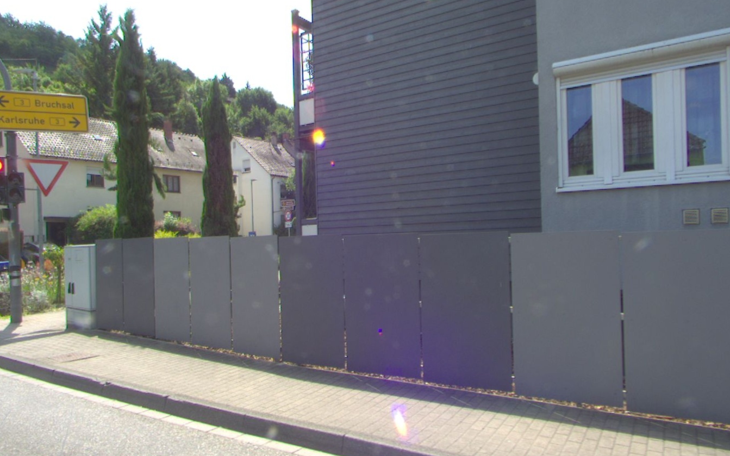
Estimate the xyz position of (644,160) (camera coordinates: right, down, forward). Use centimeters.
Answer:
(322, -75, 626)

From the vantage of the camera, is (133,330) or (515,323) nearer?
(515,323)

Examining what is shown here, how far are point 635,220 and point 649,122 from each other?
46.3 inches

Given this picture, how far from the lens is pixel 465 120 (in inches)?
332

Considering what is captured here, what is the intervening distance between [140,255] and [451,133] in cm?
515

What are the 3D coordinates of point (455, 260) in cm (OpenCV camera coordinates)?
(86, 30, 512)

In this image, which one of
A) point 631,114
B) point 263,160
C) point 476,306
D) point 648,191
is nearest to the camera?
point 476,306

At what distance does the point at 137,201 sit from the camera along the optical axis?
10.1 m

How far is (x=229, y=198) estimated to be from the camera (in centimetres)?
1228

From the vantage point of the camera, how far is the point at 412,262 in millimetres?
5348

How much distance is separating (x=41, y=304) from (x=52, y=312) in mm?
789

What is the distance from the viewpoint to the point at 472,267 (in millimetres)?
5037

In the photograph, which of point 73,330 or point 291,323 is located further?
point 73,330

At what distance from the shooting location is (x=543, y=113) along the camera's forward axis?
6.62m

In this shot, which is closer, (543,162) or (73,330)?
(543,162)

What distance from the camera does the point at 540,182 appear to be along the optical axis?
7.82m

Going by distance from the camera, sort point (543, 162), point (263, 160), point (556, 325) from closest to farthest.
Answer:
point (556, 325) < point (543, 162) < point (263, 160)

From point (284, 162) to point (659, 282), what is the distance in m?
53.0

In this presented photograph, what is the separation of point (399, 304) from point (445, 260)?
2.16 ft

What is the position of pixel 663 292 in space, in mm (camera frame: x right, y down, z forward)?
(2335, 486, 4224)

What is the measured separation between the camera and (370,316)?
5.58 meters

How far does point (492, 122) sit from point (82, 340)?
272 inches

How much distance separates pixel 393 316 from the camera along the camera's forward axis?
541cm
